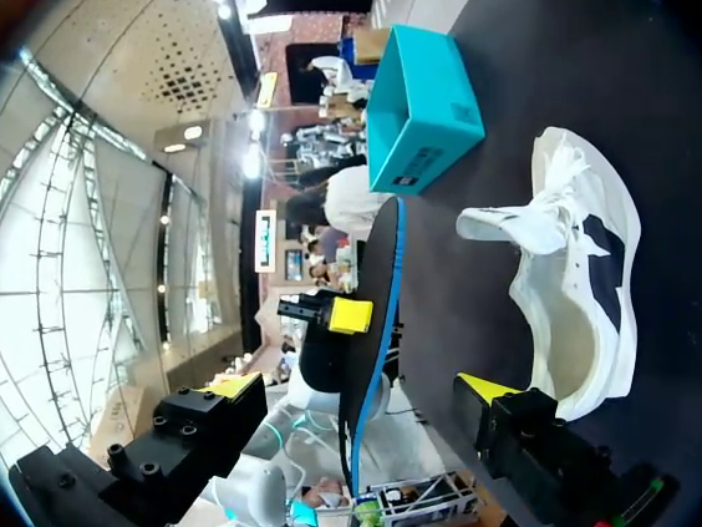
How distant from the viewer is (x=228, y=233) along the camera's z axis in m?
5.925

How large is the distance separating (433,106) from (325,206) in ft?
3.264

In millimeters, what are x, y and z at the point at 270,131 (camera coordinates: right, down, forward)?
(-1864, -3080, 5344)

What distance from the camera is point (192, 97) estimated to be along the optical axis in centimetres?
424.8

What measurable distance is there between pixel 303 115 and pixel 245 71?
189.0 centimetres

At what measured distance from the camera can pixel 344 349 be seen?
25.9 cm

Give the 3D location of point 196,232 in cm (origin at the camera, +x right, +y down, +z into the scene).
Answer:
(-360.9, -78.2, 533.4)

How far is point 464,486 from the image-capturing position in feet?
4.394

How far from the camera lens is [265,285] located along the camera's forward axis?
233.08 inches

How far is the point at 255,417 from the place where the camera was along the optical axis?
0.302 feet

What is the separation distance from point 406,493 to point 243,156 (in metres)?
6.849

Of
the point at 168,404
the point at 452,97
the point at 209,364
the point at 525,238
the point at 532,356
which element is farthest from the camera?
the point at 209,364

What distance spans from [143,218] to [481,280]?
5969mm

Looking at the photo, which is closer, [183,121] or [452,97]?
[452,97]

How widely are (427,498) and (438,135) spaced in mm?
2209

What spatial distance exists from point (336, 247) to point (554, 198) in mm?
2837

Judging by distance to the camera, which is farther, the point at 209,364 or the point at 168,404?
the point at 209,364

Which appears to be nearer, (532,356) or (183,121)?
(532,356)

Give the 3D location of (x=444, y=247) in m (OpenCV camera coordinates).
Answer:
(0.213, -0.039, 0.570)

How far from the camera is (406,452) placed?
0.680 metres

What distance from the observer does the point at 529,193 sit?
291 millimetres

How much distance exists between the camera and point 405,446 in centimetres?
69.5

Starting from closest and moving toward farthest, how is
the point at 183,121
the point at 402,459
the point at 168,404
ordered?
the point at 168,404, the point at 402,459, the point at 183,121
